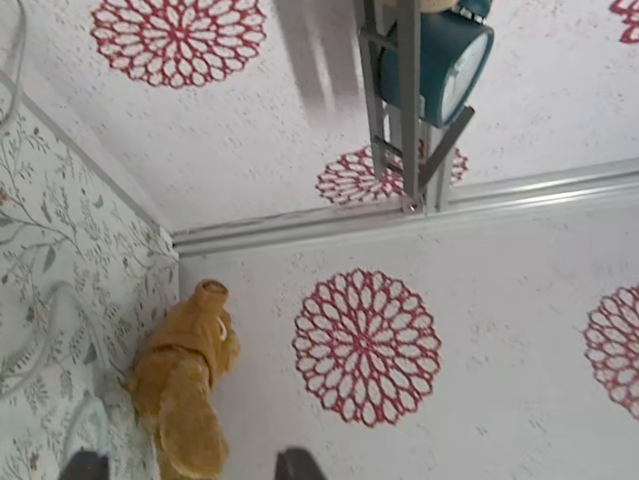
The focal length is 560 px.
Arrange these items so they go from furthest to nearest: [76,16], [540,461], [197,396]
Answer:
1. [540,461]
2. [197,396]
3. [76,16]

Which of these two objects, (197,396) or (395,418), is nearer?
(197,396)

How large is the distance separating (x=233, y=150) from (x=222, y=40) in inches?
8.22

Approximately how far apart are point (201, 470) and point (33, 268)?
26.2cm

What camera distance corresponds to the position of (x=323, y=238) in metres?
0.939

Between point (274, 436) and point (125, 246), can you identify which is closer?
point (125, 246)

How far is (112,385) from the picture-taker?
591 millimetres

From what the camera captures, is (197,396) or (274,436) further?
(274,436)

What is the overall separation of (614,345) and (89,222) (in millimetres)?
693

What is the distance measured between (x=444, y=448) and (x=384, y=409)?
3.30 inches

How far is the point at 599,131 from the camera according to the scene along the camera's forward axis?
2.591ft

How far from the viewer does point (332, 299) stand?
91.7 cm

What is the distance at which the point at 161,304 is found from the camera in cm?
75.1

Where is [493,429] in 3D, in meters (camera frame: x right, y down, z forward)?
(0.212, 0.223, 0.839)

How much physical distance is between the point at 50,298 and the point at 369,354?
50.8cm

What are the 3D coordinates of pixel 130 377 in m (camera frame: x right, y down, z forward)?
(-0.218, 0.144, 0.632)

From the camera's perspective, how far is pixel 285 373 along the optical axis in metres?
0.889

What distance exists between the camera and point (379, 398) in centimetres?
86.4

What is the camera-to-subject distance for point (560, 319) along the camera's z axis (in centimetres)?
87.2

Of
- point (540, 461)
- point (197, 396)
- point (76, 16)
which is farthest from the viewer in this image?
point (540, 461)

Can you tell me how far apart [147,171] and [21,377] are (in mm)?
331

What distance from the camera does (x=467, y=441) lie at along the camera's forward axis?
83.7 cm

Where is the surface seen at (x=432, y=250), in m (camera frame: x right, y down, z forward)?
(0.159, 0.009, 0.922)
